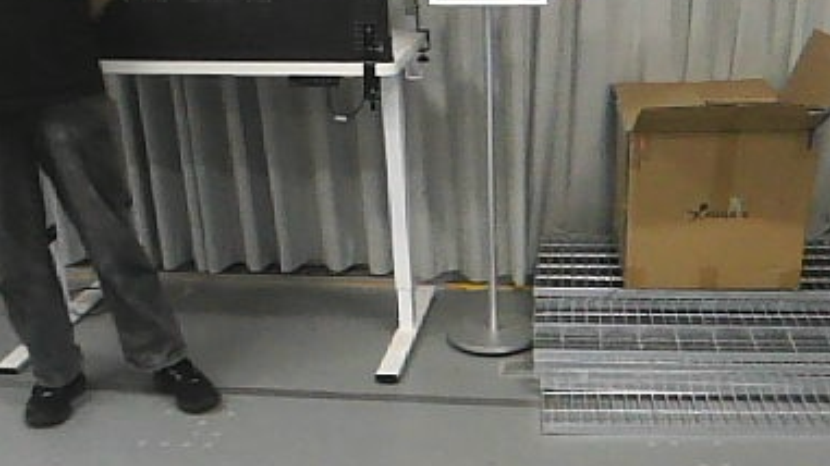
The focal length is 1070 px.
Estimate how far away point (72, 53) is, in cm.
242.4
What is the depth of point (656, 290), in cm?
288.4
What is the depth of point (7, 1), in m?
2.295
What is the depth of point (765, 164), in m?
2.809
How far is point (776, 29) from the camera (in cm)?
323.6
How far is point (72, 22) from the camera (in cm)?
242.4
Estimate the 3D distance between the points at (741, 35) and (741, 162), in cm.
71.5
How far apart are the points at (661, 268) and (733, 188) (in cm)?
28.7
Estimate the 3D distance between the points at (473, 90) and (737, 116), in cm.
87.5
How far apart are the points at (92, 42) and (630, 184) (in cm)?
132.9
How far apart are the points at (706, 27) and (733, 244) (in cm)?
78.3
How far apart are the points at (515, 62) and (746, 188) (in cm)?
83.4
